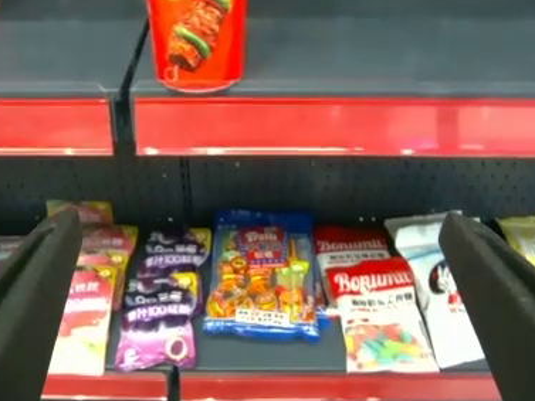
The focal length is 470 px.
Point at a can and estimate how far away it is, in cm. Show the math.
Location: (196, 12)
Edge pixels: (152, 38), (243, 38)
Apparent span = 243 - 152 = 91 px
Physical span ≈ 6.1 cm
Depth = focal length · physical span / apparent span = 470 · 6.1 / 91 = 31.5 cm
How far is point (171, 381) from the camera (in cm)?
63.2
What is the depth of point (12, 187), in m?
0.779
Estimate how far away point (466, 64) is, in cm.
35.4
